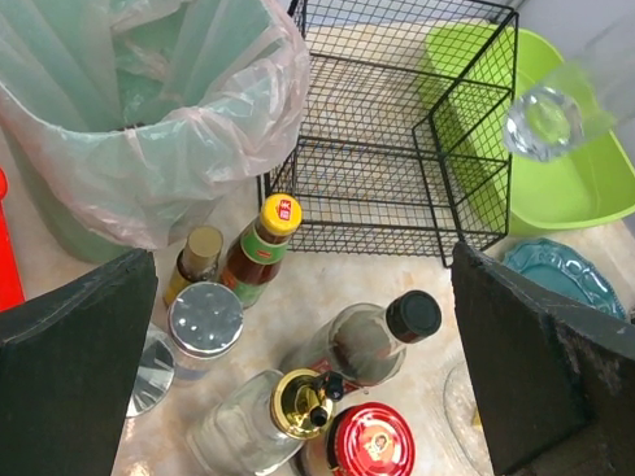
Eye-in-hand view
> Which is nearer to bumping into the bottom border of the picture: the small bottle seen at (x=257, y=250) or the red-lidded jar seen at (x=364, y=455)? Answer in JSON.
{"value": "the red-lidded jar"}
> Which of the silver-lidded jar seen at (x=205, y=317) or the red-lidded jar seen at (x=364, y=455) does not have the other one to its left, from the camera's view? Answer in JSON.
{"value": "the silver-lidded jar"}
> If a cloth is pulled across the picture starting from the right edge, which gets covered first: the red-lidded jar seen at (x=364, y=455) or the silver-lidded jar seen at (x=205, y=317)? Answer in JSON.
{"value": "the red-lidded jar"}
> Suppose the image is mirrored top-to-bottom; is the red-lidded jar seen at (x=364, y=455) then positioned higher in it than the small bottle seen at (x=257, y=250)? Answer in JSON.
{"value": "yes"}
